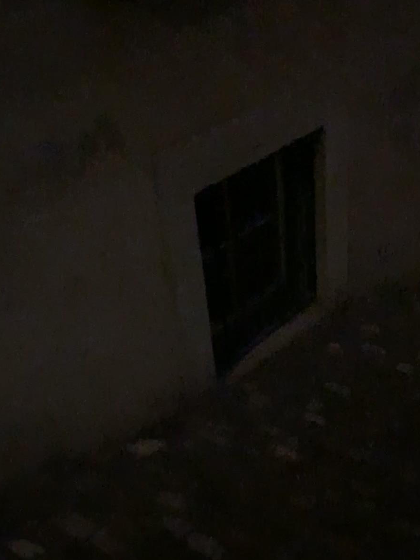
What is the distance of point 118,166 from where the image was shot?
2043mm

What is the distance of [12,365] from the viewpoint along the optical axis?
1.88 metres

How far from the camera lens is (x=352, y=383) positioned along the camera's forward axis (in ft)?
8.78

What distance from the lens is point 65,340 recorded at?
201 centimetres

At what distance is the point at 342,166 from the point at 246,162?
0.61 m

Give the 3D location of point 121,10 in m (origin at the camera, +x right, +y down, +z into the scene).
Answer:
(-0.22, -0.68, 1.92)

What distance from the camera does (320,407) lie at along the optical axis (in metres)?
2.51

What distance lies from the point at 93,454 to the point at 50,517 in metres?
0.28

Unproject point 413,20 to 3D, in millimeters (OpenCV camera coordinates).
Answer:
(830, -1057, 3105)

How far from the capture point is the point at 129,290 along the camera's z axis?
218cm

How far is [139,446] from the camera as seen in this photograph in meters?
2.25

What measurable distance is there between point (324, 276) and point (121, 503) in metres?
1.50

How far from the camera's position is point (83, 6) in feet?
5.97

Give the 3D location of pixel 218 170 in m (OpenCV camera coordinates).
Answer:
(0.03, -0.35, 2.41)

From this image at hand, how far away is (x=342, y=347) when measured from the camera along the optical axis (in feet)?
9.64

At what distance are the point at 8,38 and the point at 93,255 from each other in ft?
1.96

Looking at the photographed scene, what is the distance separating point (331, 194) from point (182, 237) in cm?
90
